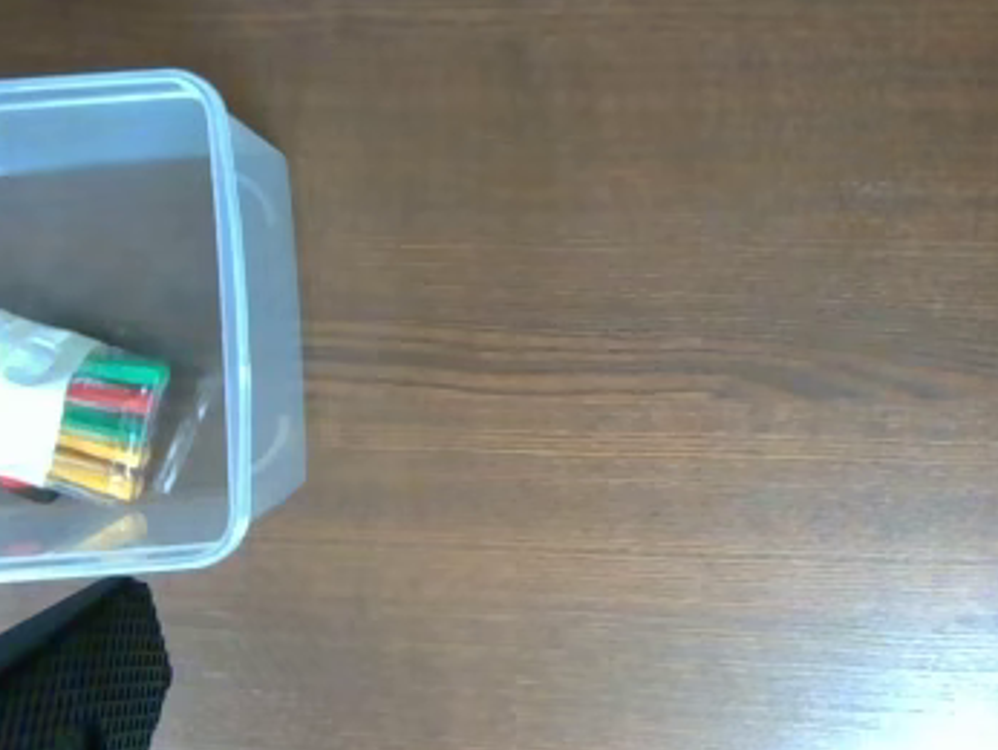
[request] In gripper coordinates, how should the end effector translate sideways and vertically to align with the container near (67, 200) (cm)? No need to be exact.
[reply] 26 to the left / 8 down
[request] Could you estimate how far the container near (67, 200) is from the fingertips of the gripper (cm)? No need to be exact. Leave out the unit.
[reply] 45
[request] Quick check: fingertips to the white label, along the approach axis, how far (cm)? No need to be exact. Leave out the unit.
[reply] 28
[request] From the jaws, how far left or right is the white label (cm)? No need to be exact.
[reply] 26 to the left
